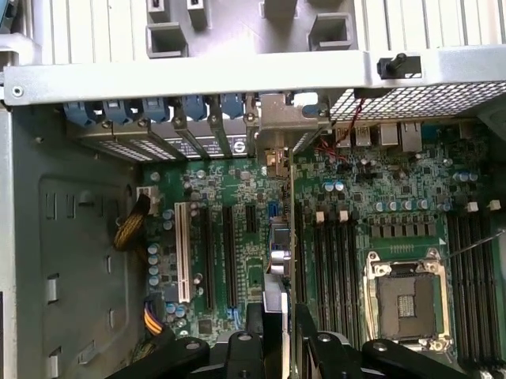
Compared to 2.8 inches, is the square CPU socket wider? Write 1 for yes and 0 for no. 0
